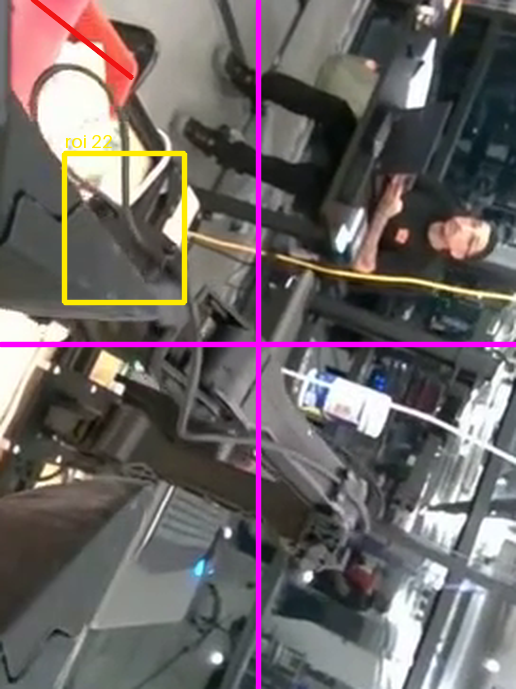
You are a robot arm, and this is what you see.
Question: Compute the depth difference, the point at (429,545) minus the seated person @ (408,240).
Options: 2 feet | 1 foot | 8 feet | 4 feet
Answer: 2 feet

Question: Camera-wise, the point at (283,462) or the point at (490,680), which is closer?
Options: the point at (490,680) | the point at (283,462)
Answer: the point at (283,462)

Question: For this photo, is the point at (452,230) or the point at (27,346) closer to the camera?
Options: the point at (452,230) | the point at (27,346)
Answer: the point at (27,346)

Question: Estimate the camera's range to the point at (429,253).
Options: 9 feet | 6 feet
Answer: 9 feet

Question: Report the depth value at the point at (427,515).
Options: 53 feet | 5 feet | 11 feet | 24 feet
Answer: 11 feet

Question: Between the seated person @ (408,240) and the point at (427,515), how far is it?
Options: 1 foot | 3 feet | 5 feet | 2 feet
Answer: 5 feet

